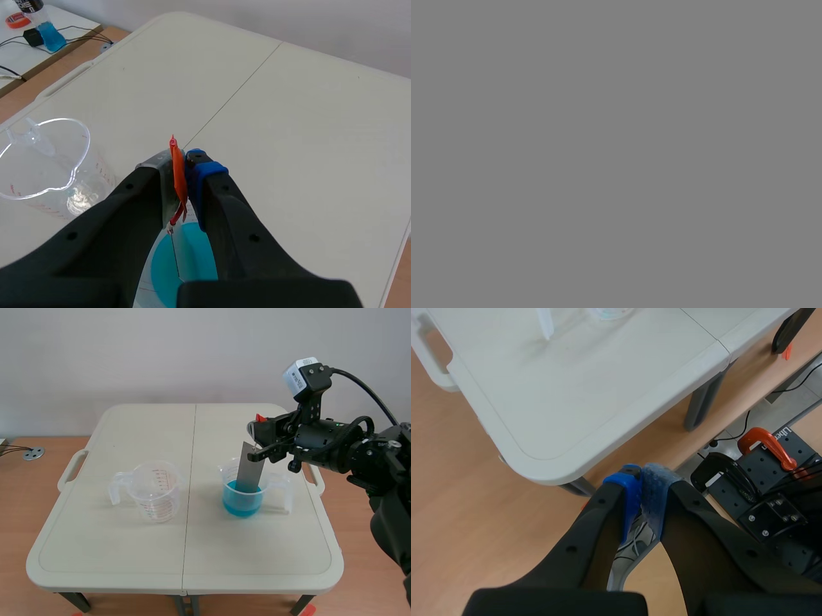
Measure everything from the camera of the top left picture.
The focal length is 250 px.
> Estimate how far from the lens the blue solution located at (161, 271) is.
22.9 centimeters, roughly.
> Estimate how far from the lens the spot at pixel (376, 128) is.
32.6 centimeters, roughly.
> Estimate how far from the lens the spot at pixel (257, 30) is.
61.3 centimeters, roughly.
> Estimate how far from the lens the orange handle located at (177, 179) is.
11.1 centimeters, roughly.
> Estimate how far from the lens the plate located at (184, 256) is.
23.6 centimeters, roughly.
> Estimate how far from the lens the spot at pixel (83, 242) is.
6.2 centimeters, roughly.
